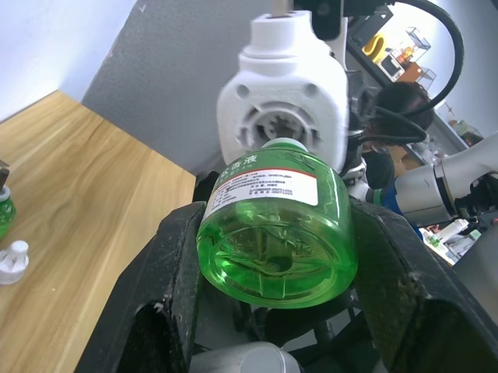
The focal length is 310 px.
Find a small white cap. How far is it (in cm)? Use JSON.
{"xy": [14, 260], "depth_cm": 27.0}
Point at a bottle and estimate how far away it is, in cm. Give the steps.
Location: (275, 242)
Endpoints: (198, 235), (350, 215)
Span in the image = sqrt((350 - 198)**2 + (235 - 215)**2) = 153 px
Physical span ~ 4.0 cm
Depth = focal length * physical span / span in the image = 310 * 4.0 / 153 = 8.1 cm
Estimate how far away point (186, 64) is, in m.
0.76
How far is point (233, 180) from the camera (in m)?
0.09
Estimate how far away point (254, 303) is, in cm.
9.5
